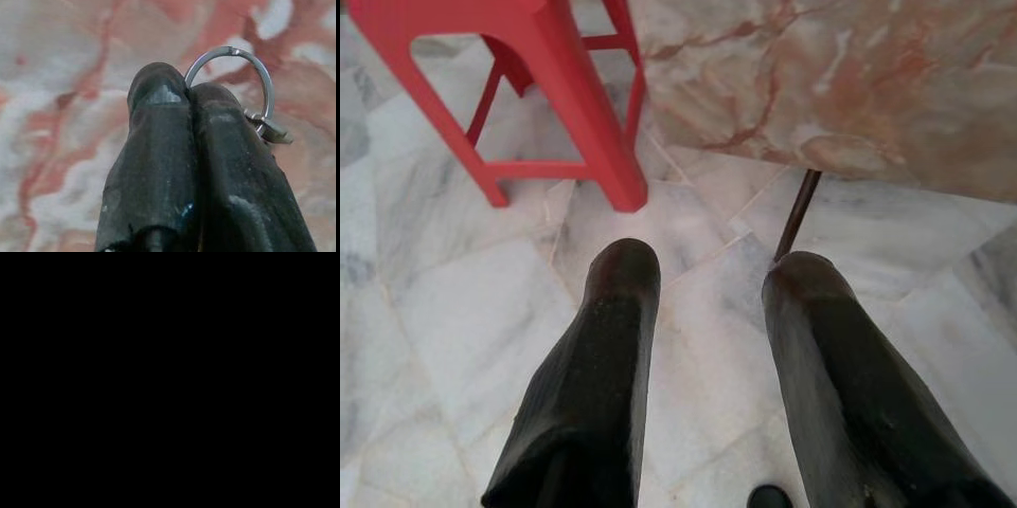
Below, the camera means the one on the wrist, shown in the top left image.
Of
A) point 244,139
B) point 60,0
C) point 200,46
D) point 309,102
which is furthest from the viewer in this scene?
point 309,102

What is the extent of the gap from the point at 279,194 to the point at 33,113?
0.180 m

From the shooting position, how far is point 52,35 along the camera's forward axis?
18.2cm

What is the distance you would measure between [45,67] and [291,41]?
15.3 cm

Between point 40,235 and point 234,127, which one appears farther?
point 40,235

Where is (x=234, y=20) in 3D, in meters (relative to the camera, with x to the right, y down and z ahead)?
(0.039, -0.063, 0.198)

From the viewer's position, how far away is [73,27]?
0.596 ft

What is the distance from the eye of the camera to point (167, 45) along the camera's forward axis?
0.652 ft

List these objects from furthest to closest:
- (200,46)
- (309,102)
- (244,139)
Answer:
(309,102) > (200,46) > (244,139)

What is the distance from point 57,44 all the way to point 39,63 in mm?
15

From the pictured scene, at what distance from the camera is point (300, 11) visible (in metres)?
0.202

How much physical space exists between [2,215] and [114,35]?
159 mm

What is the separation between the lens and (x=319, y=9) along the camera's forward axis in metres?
0.204

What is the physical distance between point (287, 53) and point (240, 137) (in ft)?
0.565

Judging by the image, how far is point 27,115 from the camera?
0.207 m

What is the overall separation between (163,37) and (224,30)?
3.8 cm

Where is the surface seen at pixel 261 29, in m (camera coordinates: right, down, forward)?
(0.057, -0.060, 0.205)

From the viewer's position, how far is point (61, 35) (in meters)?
0.183

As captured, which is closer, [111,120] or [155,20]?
[155,20]

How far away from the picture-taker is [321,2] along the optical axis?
0.202 m

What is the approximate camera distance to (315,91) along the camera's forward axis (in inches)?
9.46

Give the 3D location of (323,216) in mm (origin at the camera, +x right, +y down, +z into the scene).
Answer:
(148, 86, 329)

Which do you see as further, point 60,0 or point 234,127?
point 60,0
